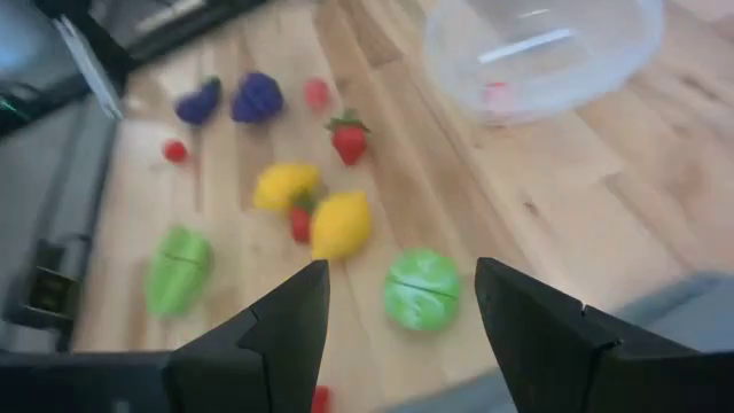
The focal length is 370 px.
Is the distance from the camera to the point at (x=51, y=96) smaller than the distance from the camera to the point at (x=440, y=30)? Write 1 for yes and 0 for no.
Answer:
0
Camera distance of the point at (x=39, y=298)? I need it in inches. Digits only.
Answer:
13.3
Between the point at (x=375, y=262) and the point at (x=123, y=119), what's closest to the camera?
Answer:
point at (x=375, y=262)
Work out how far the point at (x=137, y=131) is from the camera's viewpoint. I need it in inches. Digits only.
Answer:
20.5
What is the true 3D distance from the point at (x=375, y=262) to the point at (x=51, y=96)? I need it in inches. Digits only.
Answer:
27.5
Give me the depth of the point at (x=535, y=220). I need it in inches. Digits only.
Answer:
10.6
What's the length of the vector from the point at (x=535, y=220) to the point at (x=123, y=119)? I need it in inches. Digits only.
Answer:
22.9
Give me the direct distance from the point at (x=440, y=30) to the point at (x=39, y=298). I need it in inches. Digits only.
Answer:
17.7
